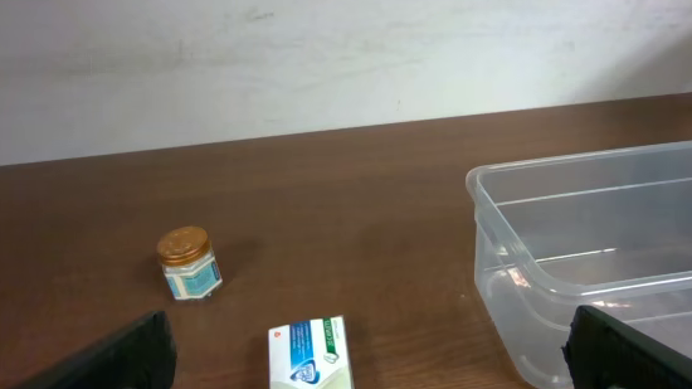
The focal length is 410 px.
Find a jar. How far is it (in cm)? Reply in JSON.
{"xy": [188, 261], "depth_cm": 31.8}
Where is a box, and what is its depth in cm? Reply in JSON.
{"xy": [311, 366], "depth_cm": 24.9}
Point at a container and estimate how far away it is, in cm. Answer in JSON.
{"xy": [620, 229], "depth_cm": 34.7}
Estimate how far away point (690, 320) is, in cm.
23.7
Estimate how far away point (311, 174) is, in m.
0.514
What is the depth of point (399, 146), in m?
0.565
